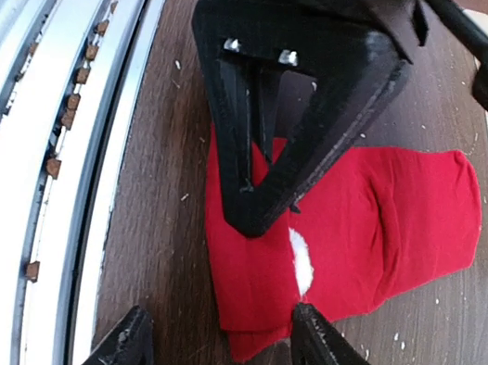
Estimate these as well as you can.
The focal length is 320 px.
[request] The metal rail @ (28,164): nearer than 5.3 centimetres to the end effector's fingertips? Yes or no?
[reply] No.
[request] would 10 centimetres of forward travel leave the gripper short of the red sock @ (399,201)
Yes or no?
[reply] No.
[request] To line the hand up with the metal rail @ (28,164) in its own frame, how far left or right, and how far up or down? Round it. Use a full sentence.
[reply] Aligning the claw with the metal rail @ (28,164) in the gripper's frame takes 8 centimetres to the left and 4 centimetres up.
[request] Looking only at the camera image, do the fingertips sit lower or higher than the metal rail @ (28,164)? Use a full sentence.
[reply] The fingertips are lower in the camera image.
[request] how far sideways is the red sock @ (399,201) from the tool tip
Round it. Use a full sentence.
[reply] The left/right displacement of the red sock @ (399,201) relative to the tool tip is 10 centimetres to the right.
